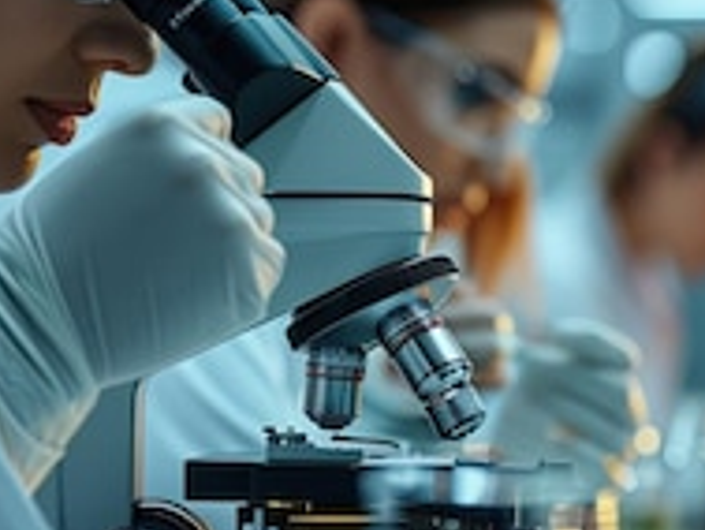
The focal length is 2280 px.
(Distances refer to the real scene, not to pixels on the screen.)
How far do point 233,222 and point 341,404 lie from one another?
0.33 metres

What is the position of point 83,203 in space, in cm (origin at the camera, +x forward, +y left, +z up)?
(141, 17, 4)

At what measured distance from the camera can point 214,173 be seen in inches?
56.6

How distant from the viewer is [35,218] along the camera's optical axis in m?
1.42

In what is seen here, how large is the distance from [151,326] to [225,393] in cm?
133

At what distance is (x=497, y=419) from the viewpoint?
10.4ft

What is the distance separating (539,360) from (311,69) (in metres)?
1.54

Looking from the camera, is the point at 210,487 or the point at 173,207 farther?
the point at 210,487

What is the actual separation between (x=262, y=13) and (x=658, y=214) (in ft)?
14.4

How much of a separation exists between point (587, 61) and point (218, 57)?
34.0ft

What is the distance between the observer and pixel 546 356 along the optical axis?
10.1ft

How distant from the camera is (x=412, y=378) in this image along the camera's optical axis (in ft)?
5.42

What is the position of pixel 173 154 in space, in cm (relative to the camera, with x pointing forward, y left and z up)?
(142, 11, 7)

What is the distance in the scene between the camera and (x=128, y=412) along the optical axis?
1.83m

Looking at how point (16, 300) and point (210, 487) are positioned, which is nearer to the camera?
point (16, 300)

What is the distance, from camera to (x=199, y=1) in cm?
158

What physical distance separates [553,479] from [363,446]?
0.51ft

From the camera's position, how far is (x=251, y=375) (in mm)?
2844

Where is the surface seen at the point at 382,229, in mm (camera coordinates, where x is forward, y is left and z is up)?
(1617, -21, 25)

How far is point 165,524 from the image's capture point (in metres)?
1.79
